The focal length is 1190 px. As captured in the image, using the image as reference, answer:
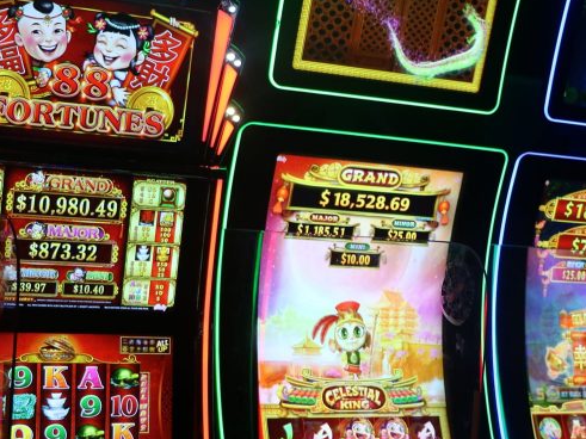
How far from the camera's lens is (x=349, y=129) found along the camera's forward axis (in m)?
3.80

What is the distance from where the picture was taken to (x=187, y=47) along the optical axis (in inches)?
133

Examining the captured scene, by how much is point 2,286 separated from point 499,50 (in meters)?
1.85

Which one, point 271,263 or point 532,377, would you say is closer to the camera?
point 271,263

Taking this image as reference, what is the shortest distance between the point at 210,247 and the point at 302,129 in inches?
22.2

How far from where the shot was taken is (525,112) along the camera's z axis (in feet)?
14.6

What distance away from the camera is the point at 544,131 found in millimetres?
4164

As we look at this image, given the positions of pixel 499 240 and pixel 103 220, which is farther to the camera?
pixel 499 240

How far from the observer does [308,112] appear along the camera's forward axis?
3817 mm

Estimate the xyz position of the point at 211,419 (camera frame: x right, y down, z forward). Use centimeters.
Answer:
(-22, 55, 328)

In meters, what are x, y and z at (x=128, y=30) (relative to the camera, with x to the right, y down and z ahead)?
(-0.44, -0.51, 3.32)

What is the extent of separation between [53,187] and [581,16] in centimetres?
191

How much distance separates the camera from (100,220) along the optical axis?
337 cm

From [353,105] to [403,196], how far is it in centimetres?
35

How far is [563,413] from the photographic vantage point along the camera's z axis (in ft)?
13.0

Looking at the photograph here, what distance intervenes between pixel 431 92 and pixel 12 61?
1.37 meters

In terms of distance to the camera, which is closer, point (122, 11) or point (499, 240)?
point (122, 11)

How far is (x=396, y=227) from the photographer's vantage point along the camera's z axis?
396 cm

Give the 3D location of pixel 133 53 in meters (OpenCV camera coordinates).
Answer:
(-0.43, -0.45, 3.33)

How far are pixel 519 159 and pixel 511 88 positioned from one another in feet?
2.17

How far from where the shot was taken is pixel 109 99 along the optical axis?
3.33 metres
